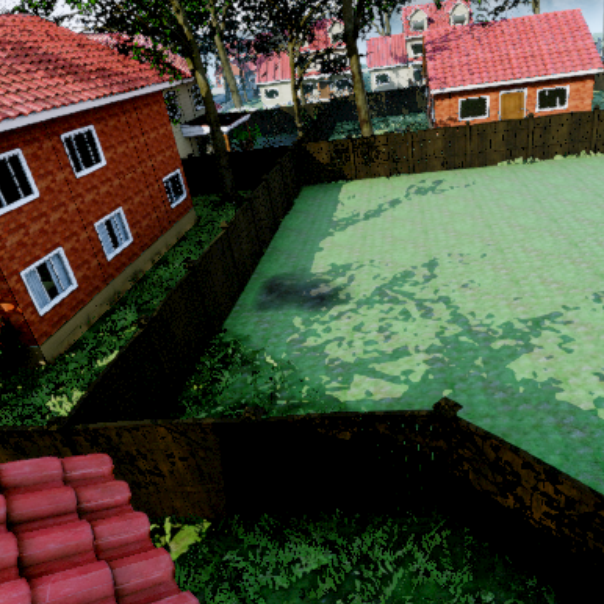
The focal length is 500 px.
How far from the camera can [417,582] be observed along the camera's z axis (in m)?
7.42

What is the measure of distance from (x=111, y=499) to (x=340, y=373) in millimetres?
8226

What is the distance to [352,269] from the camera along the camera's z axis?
59.8ft

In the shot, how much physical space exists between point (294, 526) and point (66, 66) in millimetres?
18443

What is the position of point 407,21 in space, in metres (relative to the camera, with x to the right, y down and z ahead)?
(13.62, -35.69, 63.08)

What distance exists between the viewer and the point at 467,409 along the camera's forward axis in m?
10.7

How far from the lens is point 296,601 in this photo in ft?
25.2

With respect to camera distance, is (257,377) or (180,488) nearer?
(180,488)

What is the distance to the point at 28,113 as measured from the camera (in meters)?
14.6

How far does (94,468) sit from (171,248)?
19.0m

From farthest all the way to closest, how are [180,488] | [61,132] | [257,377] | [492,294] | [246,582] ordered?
[61,132], [492,294], [257,377], [180,488], [246,582]

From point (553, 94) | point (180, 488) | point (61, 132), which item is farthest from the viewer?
point (553, 94)

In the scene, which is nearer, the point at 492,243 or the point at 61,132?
the point at 61,132

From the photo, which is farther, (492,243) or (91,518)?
(492,243)

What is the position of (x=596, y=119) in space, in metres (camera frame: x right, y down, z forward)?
(15.77, -9.72, 25.56)

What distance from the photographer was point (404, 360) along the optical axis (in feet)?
41.8

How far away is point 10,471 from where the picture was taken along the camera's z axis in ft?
16.6

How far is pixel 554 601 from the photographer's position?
6.92m

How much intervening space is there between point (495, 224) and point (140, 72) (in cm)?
1633

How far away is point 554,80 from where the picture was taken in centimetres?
3091

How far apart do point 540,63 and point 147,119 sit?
24.4 m

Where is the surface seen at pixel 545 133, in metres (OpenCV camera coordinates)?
(13.34, -9.18, 26.40)

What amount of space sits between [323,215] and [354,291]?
8726mm
